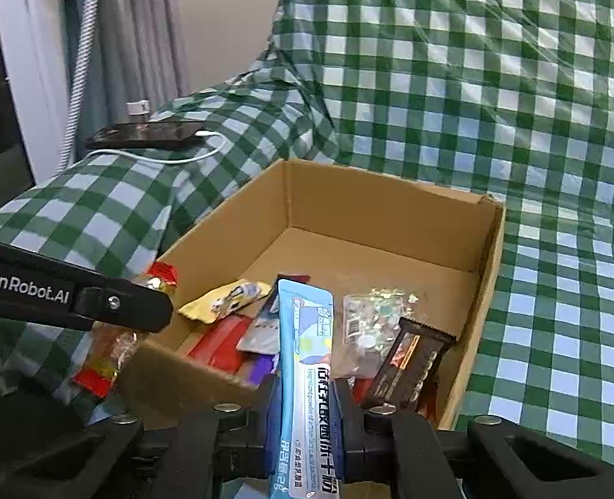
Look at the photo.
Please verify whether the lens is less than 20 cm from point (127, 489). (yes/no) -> Yes
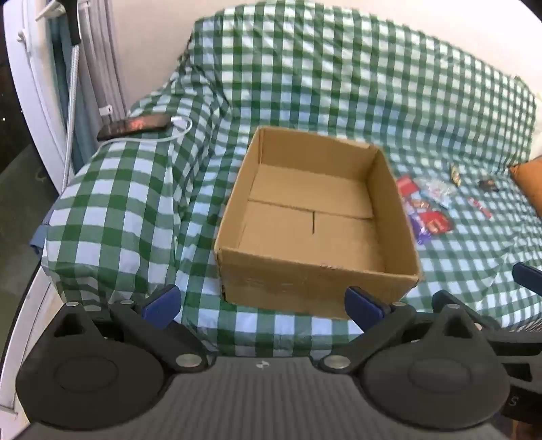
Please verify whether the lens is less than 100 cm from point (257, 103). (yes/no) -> Yes
